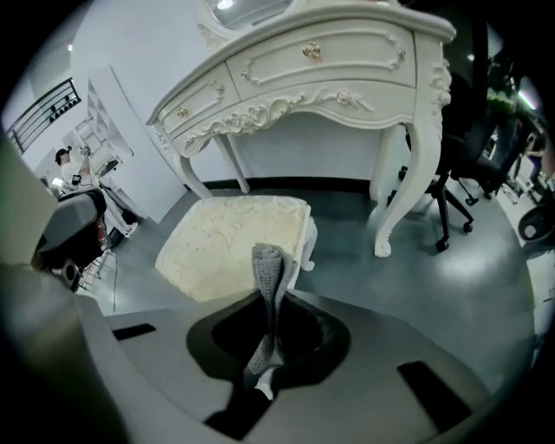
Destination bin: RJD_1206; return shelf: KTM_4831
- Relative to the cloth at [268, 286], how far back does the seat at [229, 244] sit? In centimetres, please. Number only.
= 13.1
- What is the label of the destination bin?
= RJD_1206
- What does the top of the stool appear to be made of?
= The top of the stool appears to be covered in a patterned cream fabric.
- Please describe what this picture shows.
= A wide-angle view from a gripper shows an ornate white table with drawers and a cream upholstered stool in a room with a grey floor, with a person and office chairs in the background.
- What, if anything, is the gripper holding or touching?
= A grey cloth
